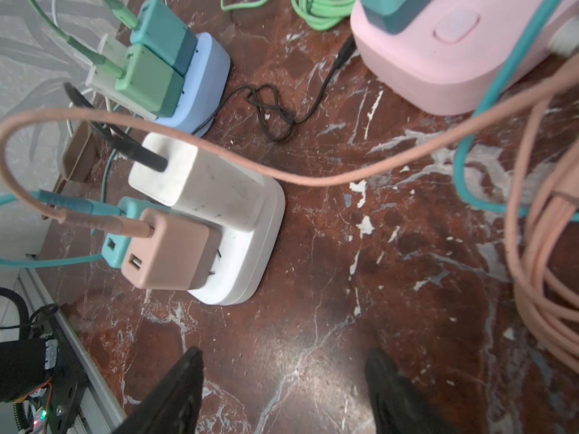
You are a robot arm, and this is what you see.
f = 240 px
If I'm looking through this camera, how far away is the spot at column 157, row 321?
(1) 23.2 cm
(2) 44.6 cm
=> (1) 23.2 cm
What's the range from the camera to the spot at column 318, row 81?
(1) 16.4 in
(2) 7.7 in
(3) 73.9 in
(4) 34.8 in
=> (2) 7.7 in
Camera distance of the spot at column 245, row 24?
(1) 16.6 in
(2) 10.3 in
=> (2) 10.3 in
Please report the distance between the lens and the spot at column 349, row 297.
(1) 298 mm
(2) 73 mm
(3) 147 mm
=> (3) 147 mm
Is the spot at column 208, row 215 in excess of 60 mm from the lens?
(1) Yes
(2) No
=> (1) Yes
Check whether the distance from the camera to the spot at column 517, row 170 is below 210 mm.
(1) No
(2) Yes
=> (2) Yes
